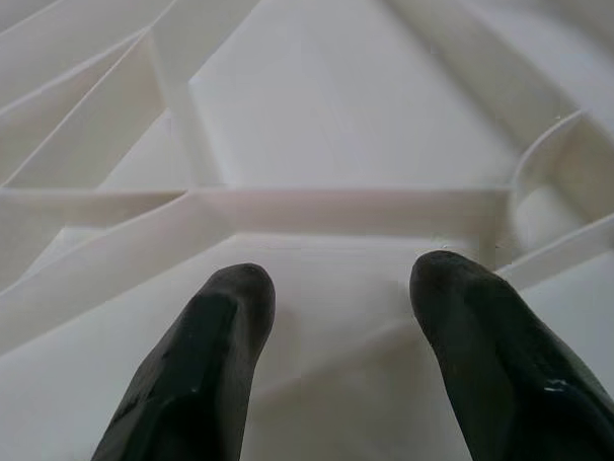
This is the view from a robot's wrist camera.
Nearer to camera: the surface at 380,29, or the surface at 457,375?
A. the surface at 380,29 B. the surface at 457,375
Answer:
B
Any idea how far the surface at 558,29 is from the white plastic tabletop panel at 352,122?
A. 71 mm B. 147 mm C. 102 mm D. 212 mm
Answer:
A
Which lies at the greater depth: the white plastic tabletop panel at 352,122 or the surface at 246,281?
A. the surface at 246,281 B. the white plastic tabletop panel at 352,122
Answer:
B
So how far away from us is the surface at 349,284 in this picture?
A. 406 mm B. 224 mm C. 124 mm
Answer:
C
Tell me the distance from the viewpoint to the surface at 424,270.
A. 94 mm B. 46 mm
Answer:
A
